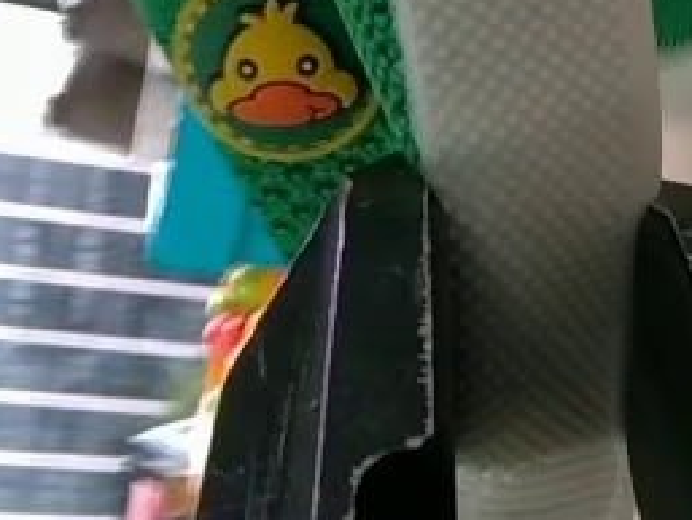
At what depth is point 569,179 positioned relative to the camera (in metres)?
0.081

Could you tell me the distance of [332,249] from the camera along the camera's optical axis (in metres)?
0.075

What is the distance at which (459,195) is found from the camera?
0.082 m

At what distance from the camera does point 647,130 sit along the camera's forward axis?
0.080 metres

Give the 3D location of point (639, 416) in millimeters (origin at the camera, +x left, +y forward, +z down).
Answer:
(-23, 84, 12)

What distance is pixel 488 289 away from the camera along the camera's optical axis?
0.277ft

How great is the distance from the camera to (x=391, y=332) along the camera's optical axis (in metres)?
0.068

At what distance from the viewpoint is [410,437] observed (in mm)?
63

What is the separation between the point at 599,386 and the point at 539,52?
0.029 meters

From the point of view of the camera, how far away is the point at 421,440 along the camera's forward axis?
0.207 feet

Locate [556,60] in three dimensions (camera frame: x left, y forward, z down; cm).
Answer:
(-1.6, 7.7, -1.5)

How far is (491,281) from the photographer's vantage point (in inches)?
3.31

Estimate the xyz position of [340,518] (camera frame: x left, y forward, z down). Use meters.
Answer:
(0.000, 0.067, 0.016)
